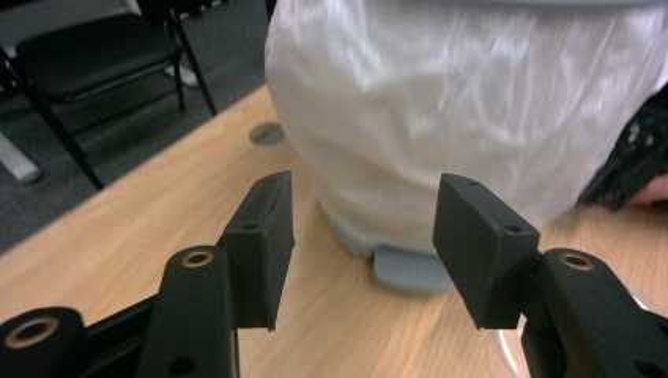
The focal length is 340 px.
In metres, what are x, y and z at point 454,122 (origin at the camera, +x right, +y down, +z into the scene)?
(0.053, -0.030, 0.151)

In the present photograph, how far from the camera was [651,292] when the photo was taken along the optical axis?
0.301 metres

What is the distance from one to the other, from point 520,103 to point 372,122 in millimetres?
64

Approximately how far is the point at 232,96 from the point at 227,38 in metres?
0.567

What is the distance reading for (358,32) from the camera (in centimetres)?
14.6

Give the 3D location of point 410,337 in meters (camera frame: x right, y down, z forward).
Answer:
(0.062, 0.120, 0.277)

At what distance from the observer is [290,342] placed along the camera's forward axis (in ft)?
0.902

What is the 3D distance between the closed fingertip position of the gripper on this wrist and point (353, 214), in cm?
13.8

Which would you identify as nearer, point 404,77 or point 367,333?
point 404,77

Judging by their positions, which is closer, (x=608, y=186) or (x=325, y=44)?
(x=325, y=44)

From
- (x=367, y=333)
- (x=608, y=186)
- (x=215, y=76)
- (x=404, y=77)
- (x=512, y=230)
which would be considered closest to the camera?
(x=512, y=230)

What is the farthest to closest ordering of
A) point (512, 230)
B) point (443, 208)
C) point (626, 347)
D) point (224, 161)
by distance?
point (224, 161), point (443, 208), point (512, 230), point (626, 347)

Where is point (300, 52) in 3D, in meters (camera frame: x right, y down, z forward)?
(-0.015, -0.062, 0.155)

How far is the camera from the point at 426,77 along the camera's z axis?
0.468 ft

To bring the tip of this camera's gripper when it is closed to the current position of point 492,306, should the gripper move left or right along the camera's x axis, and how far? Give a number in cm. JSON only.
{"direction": "right", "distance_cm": 2.7}

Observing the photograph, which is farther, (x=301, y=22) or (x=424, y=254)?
(x=424, y=254)

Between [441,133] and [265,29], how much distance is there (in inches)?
79.81

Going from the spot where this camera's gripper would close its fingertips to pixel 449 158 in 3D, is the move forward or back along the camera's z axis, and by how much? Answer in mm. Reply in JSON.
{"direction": "forward", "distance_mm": 52}

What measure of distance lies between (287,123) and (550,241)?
0.287 meters

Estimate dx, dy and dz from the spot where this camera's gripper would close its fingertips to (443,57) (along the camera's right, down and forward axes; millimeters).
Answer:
(35, -62, 27)

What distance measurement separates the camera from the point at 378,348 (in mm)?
271

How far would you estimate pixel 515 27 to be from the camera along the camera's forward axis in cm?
13.2

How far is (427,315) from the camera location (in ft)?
0.947

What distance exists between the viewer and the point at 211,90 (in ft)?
5.013

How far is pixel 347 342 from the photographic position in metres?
0.275

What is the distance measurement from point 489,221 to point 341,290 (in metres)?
0.242
